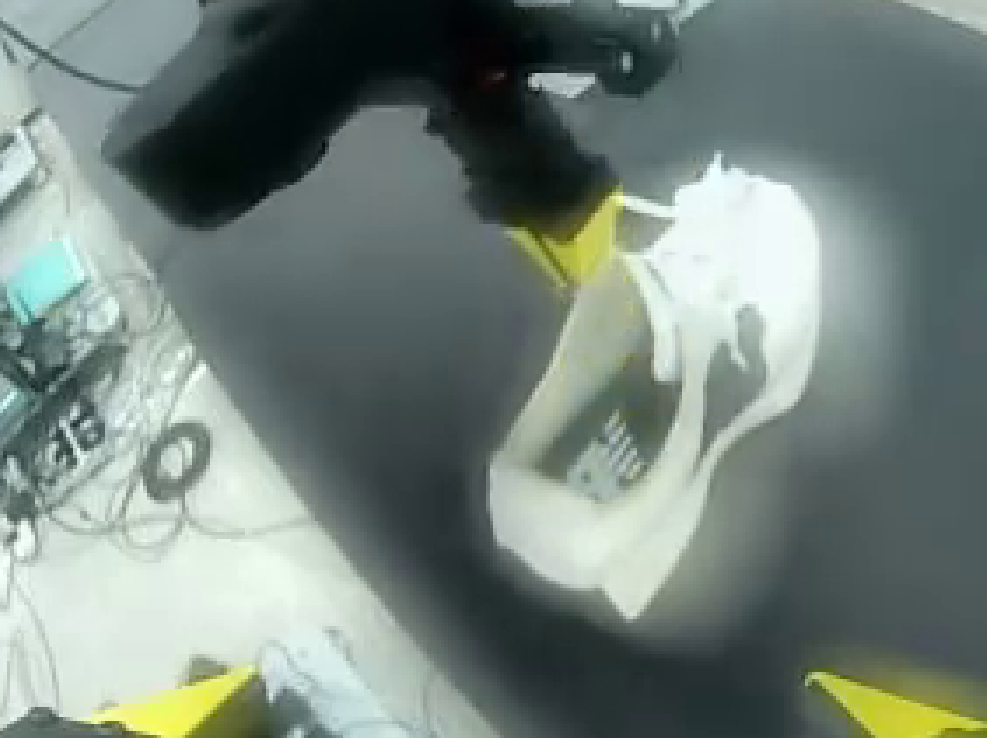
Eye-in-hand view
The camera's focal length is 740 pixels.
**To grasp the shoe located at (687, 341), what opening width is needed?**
~11.3cm

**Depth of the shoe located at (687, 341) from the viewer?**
~33.0cm

